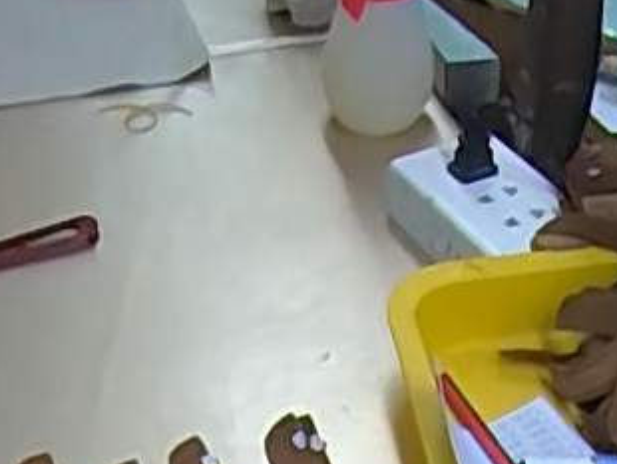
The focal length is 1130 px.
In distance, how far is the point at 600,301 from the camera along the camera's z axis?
1.683 feet

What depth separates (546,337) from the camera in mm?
553

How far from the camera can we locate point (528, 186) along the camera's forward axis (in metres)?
0.609

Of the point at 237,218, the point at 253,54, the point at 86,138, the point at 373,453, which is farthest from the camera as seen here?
the point at 253,54

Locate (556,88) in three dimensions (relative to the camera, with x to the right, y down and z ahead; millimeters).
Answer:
(135, -78, 603)

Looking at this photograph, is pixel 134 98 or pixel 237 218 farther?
pixel 134 98

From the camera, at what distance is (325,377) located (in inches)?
21.22

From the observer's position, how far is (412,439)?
504 millimetres

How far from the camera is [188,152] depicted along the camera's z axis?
0.713 metres

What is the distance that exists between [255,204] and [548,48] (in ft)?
0.639

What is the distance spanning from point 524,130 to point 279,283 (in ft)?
0.529

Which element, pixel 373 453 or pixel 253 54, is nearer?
pixel 373 453

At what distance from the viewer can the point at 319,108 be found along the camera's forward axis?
0.747 m

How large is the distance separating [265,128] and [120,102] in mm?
96

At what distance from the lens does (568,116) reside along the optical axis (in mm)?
612

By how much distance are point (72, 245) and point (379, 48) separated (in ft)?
0.726

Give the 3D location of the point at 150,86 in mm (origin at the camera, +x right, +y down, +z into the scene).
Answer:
(-106, -98, 761)

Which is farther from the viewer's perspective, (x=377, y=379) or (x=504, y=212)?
(x=504, y=212)

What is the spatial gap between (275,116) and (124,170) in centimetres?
10.9

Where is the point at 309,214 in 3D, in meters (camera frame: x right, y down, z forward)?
(0.001, -0.011, 0.662)

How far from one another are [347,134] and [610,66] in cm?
18.3

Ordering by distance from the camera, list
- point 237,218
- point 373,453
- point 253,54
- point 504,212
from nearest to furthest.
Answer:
point 373,453 → point 504,212 → point 237,218 → point 253,54

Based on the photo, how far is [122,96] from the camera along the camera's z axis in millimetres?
749
